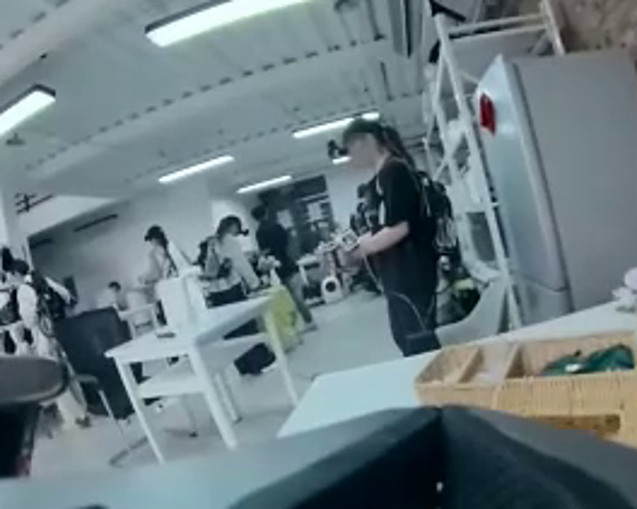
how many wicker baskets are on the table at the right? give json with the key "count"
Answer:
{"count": 1}
Does the camera see the box @ 551,384 from a shorter distance than pixel 500,235? Answer yes or no.
Answer:
Yes
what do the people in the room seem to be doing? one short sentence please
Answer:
they seem to be working with handheld gear while wearing head-mounted devices and backpacks.
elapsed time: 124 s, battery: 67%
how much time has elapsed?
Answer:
124 seconds
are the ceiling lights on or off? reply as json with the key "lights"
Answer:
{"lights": "on"}
